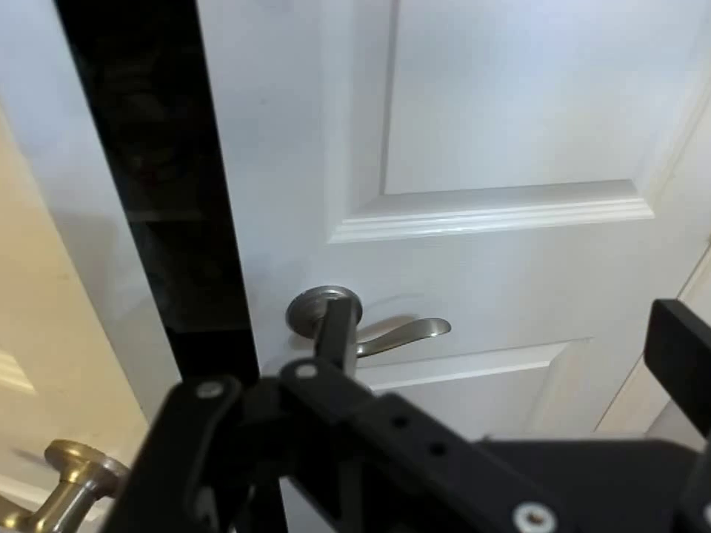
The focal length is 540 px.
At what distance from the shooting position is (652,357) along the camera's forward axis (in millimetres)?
149

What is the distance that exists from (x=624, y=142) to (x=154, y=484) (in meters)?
0.430

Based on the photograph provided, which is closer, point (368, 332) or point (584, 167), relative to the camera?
point (584, 167)

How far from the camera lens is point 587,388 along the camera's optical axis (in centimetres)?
66.3

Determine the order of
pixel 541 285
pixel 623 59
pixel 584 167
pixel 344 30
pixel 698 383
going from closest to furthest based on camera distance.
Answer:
pixel 698 383, pixel 344 30, pixel 623 59, pixel 584 167, pixel 541 285

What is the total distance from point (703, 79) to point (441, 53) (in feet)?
0.679

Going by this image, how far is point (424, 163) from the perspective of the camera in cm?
40.3

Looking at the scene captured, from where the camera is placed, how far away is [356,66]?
346mm

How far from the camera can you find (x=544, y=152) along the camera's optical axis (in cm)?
41.1

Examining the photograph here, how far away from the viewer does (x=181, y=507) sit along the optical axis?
8.1cm

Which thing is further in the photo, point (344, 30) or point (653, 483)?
point (344, 30)

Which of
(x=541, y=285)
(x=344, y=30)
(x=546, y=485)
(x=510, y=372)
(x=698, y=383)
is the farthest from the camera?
(x=510, y=372)

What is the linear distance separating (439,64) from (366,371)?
0.334 m

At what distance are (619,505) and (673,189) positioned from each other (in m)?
0.456

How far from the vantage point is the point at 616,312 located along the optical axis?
0.560m

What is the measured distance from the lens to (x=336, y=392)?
108 mm

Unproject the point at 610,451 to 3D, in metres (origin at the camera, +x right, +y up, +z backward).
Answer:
(0.044, -0.032, -0.090)

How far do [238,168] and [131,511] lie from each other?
31.8 cm

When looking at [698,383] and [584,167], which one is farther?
[584,167]

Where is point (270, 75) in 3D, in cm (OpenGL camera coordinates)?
(-5.1, 11.6, -33.7)

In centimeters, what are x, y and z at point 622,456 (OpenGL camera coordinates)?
(4.5, -3.2, -8.9)

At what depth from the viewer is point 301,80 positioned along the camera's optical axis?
1.120 ft

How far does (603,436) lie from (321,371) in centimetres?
75.8
